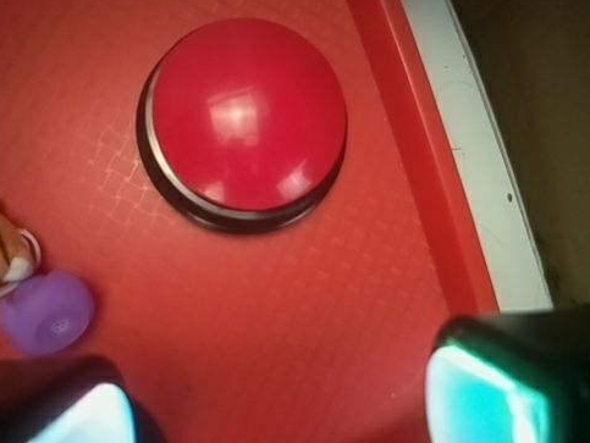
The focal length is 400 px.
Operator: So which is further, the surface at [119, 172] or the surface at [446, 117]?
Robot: The surface at [446, 117]
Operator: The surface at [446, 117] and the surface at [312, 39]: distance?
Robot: 0.078 m
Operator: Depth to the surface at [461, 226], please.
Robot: 0.180 m
